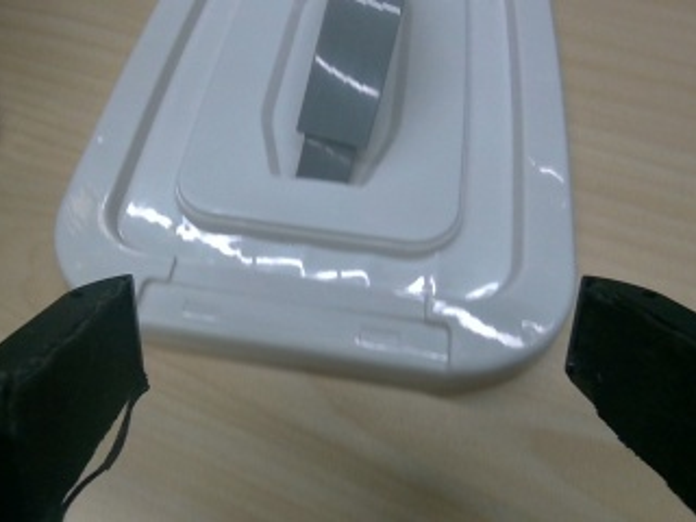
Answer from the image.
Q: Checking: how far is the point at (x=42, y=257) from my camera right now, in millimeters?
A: 154
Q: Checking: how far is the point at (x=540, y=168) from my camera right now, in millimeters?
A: 171
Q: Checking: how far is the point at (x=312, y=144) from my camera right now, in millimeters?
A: 159
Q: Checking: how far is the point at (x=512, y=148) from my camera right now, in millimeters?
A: 182
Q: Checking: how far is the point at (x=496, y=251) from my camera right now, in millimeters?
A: 159
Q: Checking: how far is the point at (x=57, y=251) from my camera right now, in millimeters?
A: 141
